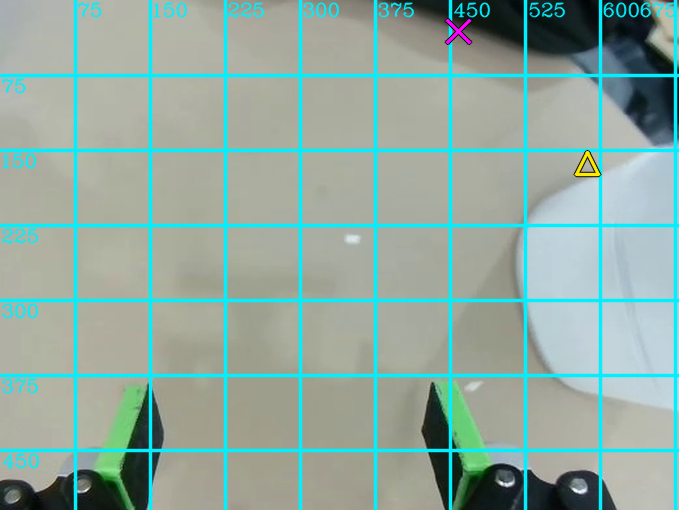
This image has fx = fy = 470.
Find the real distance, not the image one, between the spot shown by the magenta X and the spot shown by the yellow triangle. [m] approximately 0.123 m
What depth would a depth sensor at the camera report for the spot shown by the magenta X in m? approximately 0.284 m
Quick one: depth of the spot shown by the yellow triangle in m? approximately 0.290 m
